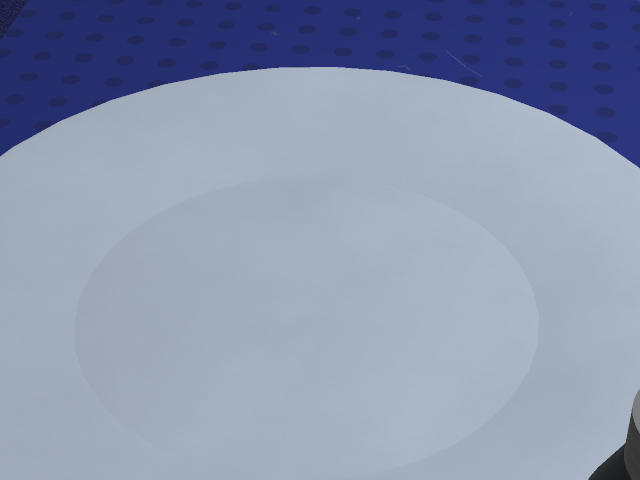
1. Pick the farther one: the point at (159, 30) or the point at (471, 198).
The point at (159, 30).
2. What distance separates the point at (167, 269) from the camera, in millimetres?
Around 451 millimetres.
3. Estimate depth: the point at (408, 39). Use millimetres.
Around 590 millimetres.
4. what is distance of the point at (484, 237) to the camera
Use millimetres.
Around 463 millimetres.
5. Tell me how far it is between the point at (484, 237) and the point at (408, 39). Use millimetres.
Around 157 millimetres.
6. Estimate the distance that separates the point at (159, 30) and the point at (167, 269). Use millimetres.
Around 185 millimetres.
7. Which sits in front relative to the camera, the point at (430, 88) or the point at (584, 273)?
The point at (584, 273).
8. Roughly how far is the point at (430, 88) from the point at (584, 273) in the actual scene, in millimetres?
Around 117 millimetres.
